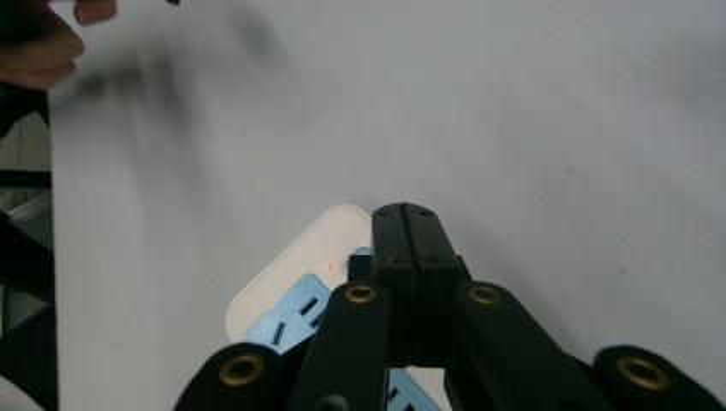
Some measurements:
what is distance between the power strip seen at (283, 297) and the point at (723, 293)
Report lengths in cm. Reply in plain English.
It comes to 16.0 cm.
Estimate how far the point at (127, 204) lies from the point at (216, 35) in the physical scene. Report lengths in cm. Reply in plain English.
Roughly 14.9 cm in a straight line.
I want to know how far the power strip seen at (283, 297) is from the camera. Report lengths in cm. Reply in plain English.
Depth: 14.1 cm.
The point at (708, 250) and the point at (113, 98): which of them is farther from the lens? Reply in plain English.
The point at (113, 98) is deeper.
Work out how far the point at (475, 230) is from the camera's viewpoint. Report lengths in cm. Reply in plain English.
Looks like 16.6 cm.
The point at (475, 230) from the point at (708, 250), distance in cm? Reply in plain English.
8.5 cm
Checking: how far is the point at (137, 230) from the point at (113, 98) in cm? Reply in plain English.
About 13.0 cm, straight-line.
